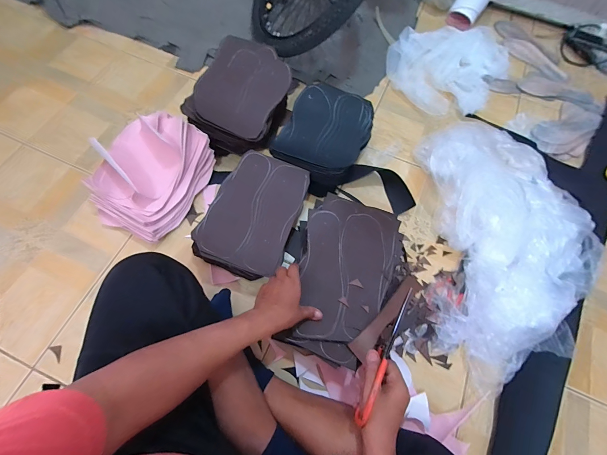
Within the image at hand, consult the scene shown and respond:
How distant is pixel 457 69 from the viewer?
2.979 ft

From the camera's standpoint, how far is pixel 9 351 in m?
0.557

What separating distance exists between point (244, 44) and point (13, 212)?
70.0cm

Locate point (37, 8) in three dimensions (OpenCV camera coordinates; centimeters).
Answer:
(-86.5, -71.2, 93.0)

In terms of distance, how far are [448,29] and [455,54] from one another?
88mm

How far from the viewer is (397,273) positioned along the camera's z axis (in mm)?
658

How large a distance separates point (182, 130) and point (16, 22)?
0.787 meters

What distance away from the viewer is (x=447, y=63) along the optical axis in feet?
3.003

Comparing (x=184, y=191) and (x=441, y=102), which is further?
(x=441, y=102)

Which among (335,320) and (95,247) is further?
(95,247)

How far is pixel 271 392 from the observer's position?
505 millimetres

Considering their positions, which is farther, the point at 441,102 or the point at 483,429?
the point at 441,102

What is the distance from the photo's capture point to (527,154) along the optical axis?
0.800 m

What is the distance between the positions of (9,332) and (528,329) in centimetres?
102.8

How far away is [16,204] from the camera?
689mm

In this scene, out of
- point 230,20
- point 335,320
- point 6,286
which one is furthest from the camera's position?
point 230,20

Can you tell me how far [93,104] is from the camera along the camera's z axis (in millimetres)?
792

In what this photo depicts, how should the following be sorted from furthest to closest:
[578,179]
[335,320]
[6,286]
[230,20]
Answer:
[230,20] > [578,179] > [6,286] > [335,320]

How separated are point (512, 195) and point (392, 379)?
478 millimetres

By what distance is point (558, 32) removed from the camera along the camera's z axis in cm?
102.4

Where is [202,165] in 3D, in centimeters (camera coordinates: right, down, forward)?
(-24.4, -15.1, 69.1)

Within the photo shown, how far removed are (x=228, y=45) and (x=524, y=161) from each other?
2.825ft

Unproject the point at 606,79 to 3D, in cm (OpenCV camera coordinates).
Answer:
(100.7, -49.2, 95.0)
